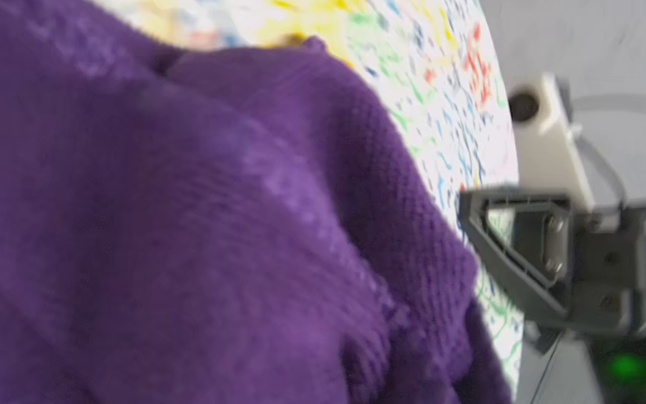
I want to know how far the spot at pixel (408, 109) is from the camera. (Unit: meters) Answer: 0.153 meters
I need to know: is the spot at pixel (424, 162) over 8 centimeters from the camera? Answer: Yes
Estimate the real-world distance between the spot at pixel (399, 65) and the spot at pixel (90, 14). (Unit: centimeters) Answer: 11.3 centimeters
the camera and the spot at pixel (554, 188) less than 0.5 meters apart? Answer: Yes
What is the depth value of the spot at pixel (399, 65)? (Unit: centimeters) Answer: 14.7 centimeters
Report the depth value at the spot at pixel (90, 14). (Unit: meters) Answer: 0.054 meters
